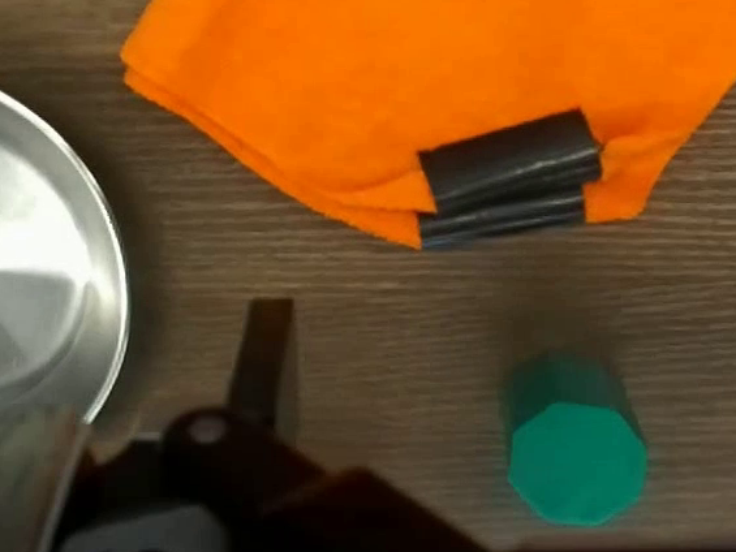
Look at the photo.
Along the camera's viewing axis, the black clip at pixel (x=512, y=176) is 10.9 in out.
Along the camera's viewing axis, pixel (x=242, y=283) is 12.7 in out.
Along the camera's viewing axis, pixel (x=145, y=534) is 4.5 in out.
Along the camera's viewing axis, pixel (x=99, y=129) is 12.4 in out.
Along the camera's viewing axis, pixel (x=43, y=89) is 12.3 in out.
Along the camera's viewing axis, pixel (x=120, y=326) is 11.9 in out.
